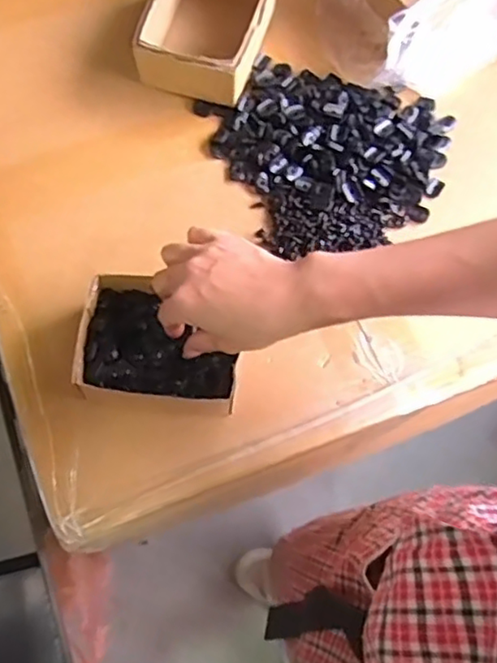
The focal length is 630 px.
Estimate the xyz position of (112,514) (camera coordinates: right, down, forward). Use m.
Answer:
(-0.108, 0.144, 0.485)

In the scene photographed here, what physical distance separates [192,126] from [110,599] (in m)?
0.948

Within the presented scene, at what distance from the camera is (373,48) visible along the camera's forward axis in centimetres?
64.5

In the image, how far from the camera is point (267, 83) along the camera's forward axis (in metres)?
0.619

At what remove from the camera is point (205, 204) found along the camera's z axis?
0.589 metres

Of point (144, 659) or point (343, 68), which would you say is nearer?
point (343, 68)

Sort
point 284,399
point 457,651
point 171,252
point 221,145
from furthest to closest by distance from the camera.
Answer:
1. point 221,145
2. point 284,399
3. point 171,252
4. point 457,651

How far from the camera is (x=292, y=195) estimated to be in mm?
586

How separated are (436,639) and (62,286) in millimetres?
403

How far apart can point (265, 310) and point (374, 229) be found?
0.702 feet

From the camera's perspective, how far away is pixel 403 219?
1.955ft

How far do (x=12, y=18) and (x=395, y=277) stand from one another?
0.481 metres

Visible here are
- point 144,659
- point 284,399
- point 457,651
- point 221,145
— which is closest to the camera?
point 457,651

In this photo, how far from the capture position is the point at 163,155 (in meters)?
0.597

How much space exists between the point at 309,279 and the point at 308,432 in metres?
0.163

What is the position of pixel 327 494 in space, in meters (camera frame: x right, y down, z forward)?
(0.162, 0.341, 1.323)

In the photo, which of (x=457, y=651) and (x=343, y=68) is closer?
(x=457, y=651)

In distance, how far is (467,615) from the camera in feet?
0.916

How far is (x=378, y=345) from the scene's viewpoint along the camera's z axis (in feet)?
1.820

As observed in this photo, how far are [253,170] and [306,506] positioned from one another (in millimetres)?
888

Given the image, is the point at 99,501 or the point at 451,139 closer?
the point at 99,501

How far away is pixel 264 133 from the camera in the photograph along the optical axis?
1.956 feet

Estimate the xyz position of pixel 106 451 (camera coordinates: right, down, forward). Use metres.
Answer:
(-0.116, 0.098, 0.503)
